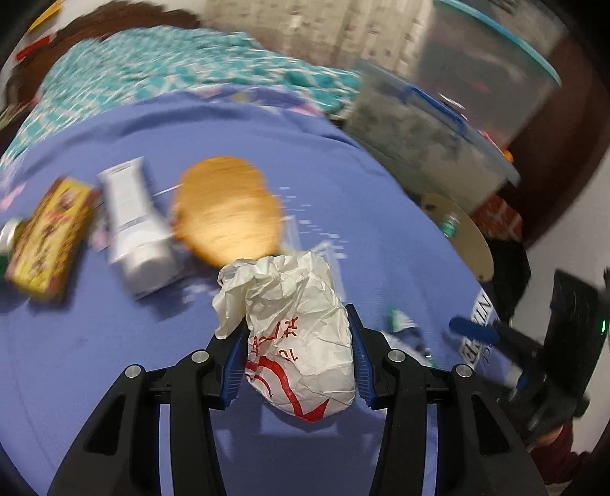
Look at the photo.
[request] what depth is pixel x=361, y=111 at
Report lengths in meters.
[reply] Looks like 0.490 m.
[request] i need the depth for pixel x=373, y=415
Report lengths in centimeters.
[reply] 13.9 cm or so.
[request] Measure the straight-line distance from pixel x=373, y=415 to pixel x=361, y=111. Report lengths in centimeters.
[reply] About 60.4 cm, straight-line.
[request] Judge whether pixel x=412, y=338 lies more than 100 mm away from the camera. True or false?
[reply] true
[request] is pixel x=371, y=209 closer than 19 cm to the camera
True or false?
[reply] false
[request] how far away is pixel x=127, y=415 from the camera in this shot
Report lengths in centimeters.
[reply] Depth: 4.3 cm.
